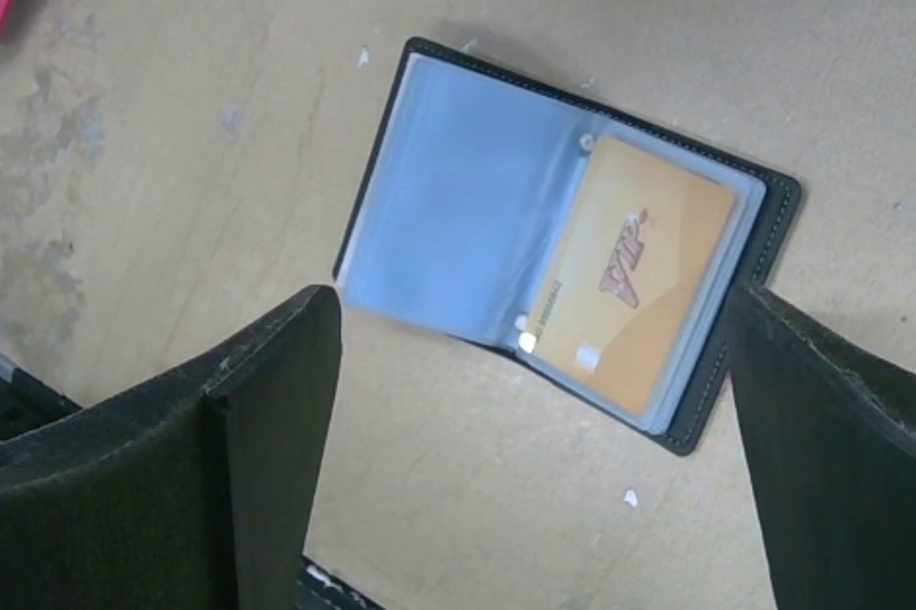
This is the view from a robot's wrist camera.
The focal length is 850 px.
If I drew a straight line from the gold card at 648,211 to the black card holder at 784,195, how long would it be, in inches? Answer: 1.8 in
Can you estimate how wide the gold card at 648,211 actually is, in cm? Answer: 5.2 cm
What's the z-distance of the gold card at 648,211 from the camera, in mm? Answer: 293 mm
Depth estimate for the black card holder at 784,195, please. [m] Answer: 0.280 m
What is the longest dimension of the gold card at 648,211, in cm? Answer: 8.4 cm
